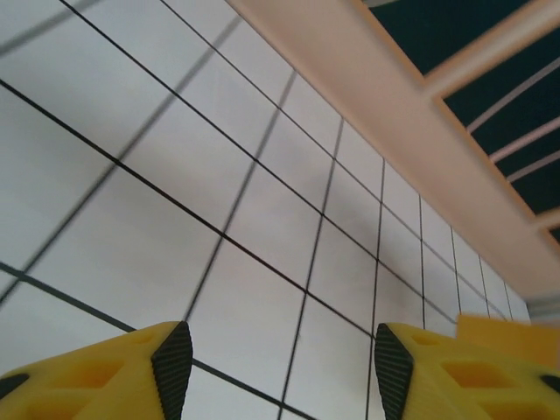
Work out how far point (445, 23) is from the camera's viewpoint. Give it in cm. The camera is 43 cm from point (445, 23).
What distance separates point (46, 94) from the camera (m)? Somewhere near 0.24 m.
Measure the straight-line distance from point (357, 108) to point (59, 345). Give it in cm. Close to 48 cm.
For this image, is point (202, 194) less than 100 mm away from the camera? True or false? False
